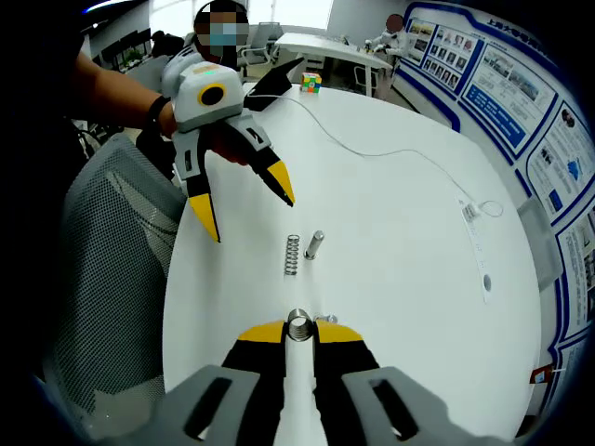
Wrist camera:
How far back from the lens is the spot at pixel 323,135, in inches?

15.6

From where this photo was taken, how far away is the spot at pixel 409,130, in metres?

0.492

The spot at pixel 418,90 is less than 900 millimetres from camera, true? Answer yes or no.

No

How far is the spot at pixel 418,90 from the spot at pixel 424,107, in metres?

0.394

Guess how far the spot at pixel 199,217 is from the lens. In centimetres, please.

16.3

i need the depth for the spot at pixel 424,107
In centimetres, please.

216.0

